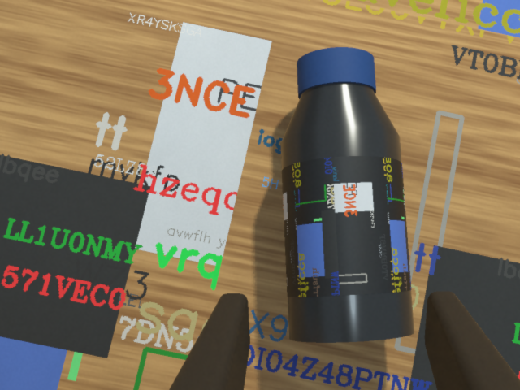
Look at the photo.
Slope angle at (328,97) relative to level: 30 deg
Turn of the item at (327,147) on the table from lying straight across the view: 88 deg
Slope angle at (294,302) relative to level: 65 deg
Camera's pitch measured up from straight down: 9 deg
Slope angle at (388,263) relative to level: 32 deg
